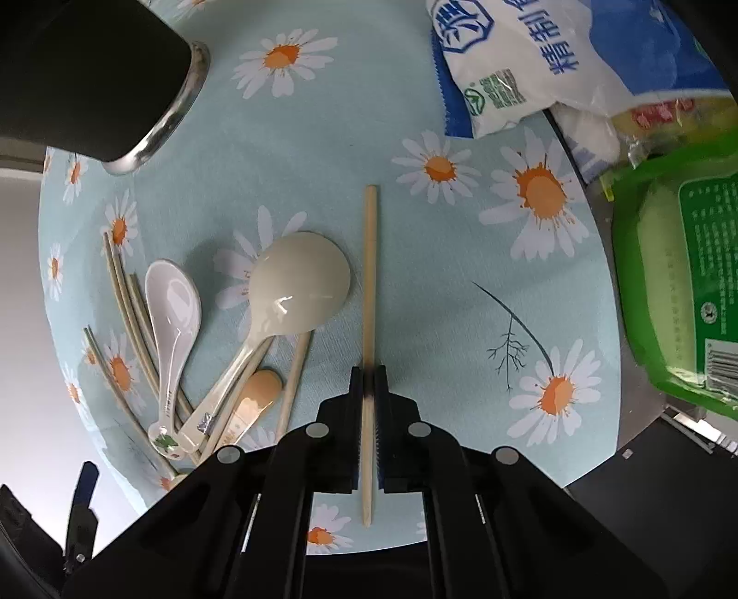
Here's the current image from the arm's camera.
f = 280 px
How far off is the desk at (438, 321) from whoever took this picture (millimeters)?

124 mm

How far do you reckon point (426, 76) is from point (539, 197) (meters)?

0.08 m

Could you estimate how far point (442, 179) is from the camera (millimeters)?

115 mm

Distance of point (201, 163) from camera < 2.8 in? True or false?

false

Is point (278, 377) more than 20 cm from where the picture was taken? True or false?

false

